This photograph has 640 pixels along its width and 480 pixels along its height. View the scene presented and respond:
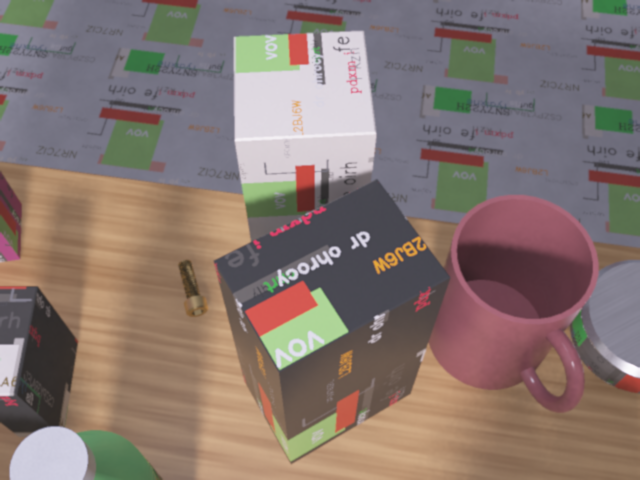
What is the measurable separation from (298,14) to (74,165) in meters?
0.582

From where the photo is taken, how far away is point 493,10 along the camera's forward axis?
167.9 cm

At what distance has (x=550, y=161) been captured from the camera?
4.875ft

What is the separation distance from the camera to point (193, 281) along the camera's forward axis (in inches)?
21.00

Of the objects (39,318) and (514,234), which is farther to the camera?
(514,234)

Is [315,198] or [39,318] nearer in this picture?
[315,198]

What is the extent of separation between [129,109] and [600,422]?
124.8 centimetres

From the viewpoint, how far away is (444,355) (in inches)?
19.69

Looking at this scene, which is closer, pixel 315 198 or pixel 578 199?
pixel 315 198

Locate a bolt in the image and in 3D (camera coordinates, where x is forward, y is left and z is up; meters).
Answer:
(192, 290), at (0.530, 0.088, -0.035)

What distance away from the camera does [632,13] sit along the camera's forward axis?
5.498 feet

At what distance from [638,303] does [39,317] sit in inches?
14.75

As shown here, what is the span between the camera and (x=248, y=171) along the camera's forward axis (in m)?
0.386

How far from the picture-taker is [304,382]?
36.2 centimetres

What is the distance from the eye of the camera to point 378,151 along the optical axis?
149.6cm

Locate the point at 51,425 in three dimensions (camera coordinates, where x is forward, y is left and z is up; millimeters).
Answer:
(470, 164, -113)

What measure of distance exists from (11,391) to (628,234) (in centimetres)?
123.6

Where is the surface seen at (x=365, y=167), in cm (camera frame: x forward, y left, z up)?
(39.0, -2.3, 3.7)
